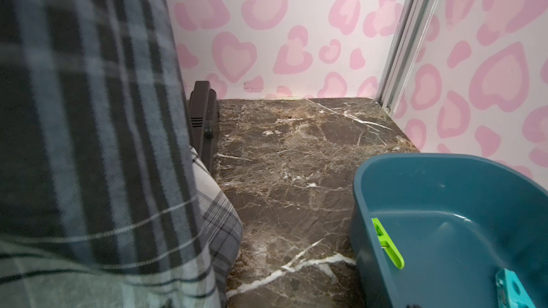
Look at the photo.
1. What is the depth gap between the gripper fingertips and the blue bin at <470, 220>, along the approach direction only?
13.1cm
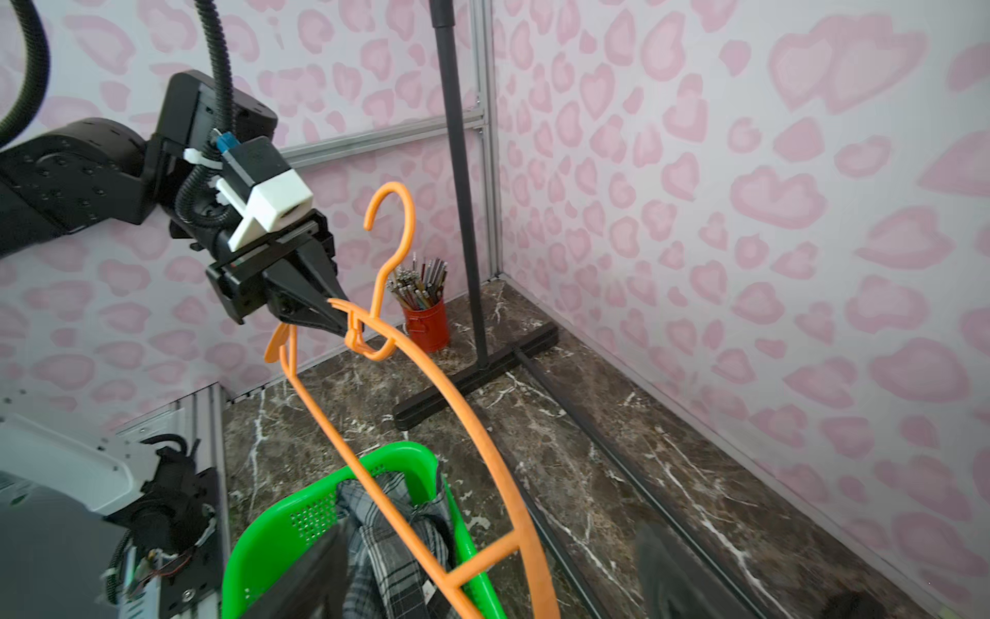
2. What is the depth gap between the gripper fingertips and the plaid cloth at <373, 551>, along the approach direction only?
13.7cm
